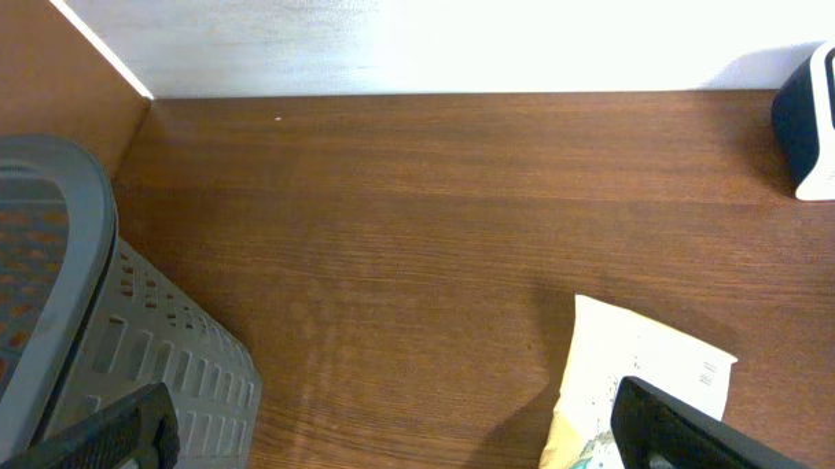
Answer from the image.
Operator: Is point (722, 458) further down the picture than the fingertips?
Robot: yes
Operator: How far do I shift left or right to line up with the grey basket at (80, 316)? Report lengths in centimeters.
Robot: 12.5cm to the left
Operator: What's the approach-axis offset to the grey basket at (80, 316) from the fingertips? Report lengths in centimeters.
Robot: 7.4cm
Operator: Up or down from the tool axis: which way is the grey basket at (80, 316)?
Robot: down
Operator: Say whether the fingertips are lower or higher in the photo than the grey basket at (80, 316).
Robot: lower
